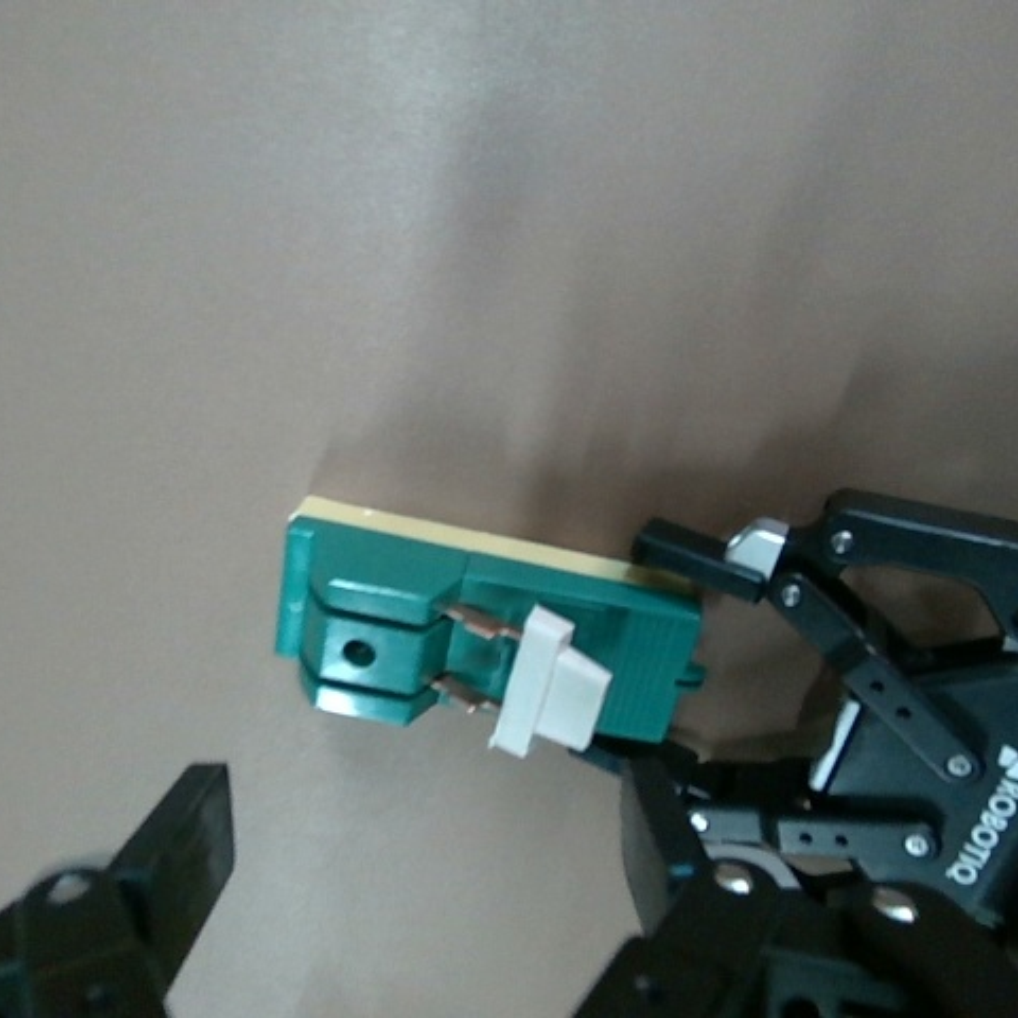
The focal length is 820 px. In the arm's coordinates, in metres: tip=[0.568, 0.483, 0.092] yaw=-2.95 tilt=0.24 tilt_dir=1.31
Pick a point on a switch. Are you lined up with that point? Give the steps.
Switch: pixel (480, 633)
Going straight down, the gripper lands at: (469, 649)
Error right in the picture ≈ 0.004 m
Error up in the picture ≈ 0.010 m
Picture right, in the arm's axes = (cos(yaw), sin(yaw)) = (cos(-2.95), sin(-2.95)) = (-0.982, -0.190)
Picture up, in the arm's axes = (-sin(yaw), cos(yaw)) = (0.190, -0.982)
Move = error right * picture right + error up * picture up = 0.004 * (-0.982, -0.190) + 0.010 * (0.190, -0.982) = (-0.002, -0.011) m
Goal = tip + move = (0.568, 0.483) + (-0.002, -0.011) = (0.566, 0.472) m
Length of the move = sqrt((-0.002)^2 + (-0.011)^2) = 0.011 m
Lined up (within 0.02 m)? 0.011 < 0.02, so yes
